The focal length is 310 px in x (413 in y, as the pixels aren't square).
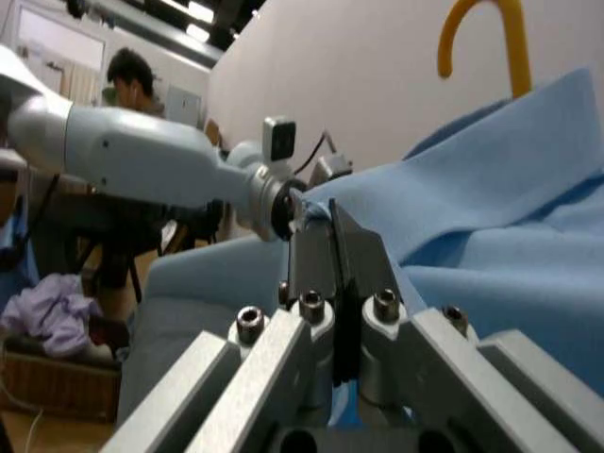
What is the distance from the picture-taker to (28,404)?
42.91 inches

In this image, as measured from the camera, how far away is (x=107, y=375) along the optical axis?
3.667 feet

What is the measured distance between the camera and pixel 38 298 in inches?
43.96

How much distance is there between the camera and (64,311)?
115.7 centimetres

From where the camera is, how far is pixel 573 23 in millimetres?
630

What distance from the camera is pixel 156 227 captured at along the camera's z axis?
74.19 inches

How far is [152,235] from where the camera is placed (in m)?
1.89

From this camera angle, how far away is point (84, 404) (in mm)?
1123
